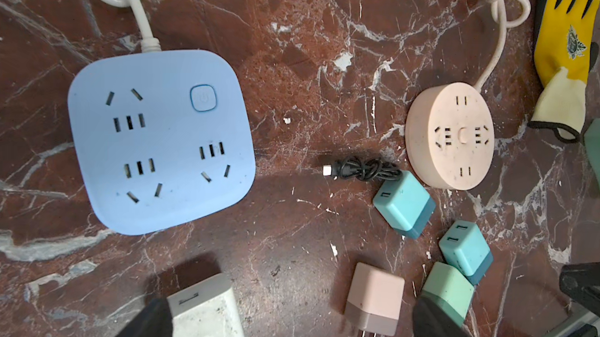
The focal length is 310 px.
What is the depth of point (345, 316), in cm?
26.5
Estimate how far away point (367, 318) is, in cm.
24.6
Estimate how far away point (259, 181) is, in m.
0.239
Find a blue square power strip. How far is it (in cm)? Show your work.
Position in the image: (160, 138)
Opposite edges: (143, 52), (181, 223)
Size in the image = √((181 - 143)² + (223 - 52)²) = 175 px
Real size ≈ 9.8 cm
Distance = focal length × real size / size in the image = 310 × 9.8 / 175 = 17.4 cm
